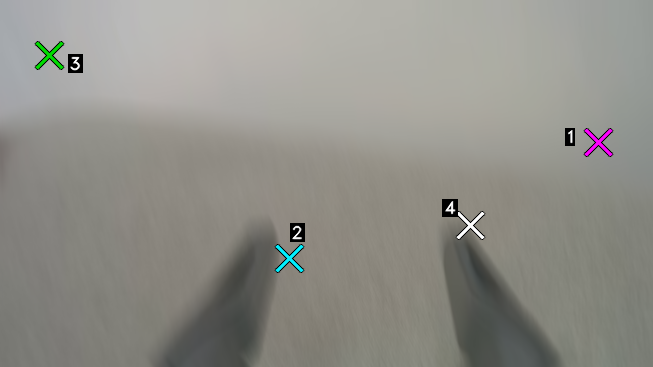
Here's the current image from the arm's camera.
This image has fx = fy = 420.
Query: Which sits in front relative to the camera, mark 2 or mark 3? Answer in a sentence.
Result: Comparing mark 2 and mark 3, the smaller distance from the camera belongs to mark 2.
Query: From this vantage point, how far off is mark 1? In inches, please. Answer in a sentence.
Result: The camera sees mark 1 at a depth of 15.5 in.
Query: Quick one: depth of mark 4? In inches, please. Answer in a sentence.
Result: The estimated depth of mark 4 from the camera is 8.5 in.
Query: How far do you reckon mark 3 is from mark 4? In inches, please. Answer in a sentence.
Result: The Euclidean distance from mark 3 to mark 4 measures 32.8 in.
